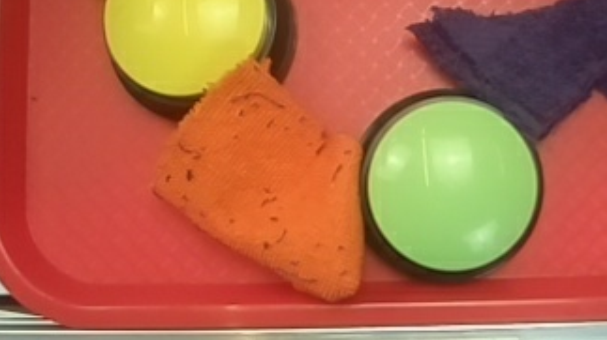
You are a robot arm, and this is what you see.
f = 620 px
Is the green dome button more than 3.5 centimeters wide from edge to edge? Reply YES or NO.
YES
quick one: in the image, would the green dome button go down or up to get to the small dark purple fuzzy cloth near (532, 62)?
up
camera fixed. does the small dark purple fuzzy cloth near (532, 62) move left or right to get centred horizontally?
left
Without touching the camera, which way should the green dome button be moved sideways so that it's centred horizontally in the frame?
left
